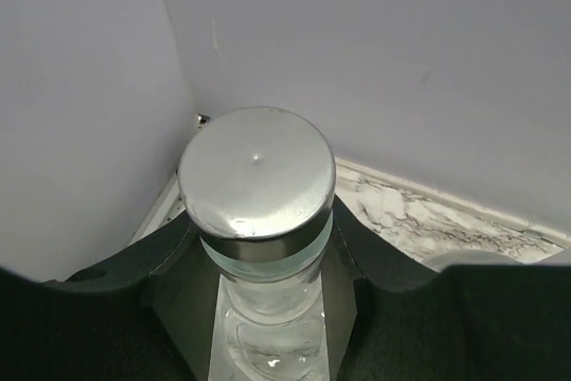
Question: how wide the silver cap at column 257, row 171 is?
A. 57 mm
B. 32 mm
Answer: B

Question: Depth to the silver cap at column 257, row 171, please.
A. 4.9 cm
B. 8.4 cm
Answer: B

